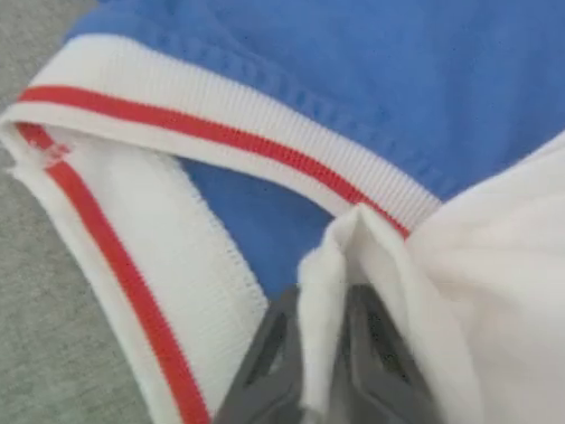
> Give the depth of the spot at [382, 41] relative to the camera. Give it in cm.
Estimated at 14 centimeters.
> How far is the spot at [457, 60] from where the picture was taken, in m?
Approximately 0.14 meters.
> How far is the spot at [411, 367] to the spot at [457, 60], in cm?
Roughly 9 centimeters.
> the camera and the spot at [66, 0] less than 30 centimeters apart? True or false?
True.
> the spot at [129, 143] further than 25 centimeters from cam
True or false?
False.
